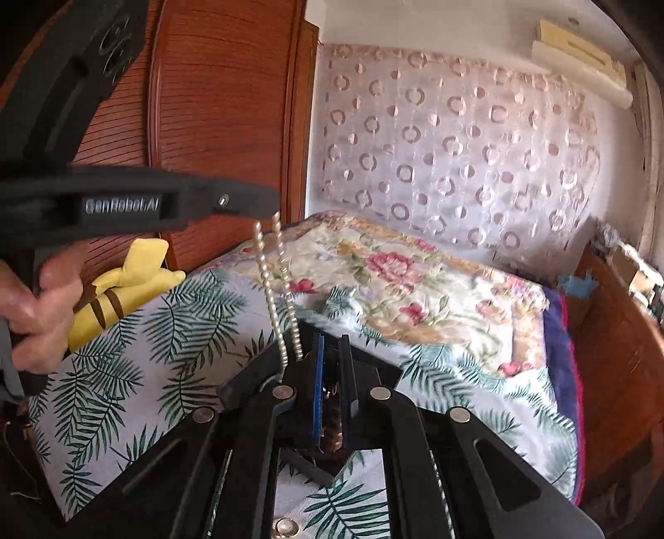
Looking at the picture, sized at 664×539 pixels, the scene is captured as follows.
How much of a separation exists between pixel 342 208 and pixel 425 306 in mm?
1558

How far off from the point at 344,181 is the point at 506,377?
194.5cm

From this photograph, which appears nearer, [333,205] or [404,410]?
[404,410]

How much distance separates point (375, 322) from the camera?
0.767m

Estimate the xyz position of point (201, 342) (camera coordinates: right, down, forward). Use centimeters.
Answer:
(-17.5, 8.5, 30.7)

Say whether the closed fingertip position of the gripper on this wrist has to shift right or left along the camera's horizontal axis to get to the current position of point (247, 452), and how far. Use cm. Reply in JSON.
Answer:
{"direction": "left", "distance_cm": 2.3}

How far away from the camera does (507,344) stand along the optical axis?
0.707 meters

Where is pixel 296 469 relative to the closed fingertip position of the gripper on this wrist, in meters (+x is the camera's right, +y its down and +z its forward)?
(-0.032, 0.140, 0.059)

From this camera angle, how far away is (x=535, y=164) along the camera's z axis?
1.225 m

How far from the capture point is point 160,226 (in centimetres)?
6.7

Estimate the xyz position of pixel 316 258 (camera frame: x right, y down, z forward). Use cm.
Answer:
(-5.8, -8.6, 104.8)

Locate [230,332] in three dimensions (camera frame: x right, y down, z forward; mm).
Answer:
(-137, 73, 329)

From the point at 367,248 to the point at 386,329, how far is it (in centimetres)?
56.2

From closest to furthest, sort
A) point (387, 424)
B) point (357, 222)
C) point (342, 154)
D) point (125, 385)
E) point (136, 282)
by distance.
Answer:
point (387, 424) < point (125, 385) < point (136, 282) < point (357, 222) < point (342, 154)

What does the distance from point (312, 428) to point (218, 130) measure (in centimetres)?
106.3

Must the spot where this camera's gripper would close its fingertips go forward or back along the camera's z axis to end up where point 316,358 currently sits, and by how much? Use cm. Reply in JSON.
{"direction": "back", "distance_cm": 2.4}

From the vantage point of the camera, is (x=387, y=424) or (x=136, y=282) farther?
(x=136, y=282)

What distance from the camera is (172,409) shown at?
219 millimetres

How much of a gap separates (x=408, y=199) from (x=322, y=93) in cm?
120.1

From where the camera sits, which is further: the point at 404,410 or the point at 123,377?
the point at 123,377

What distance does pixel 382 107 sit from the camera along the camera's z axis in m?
1.631

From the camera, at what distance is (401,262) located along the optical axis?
3.714 feet

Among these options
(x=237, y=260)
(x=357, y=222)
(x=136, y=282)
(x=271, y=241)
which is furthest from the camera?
(x=357, y=222)

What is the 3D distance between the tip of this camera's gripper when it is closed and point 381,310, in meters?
0.716

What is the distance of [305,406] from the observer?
0.081 meters

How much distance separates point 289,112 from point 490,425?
1.365 meters

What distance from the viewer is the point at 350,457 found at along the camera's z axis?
6.12 inches
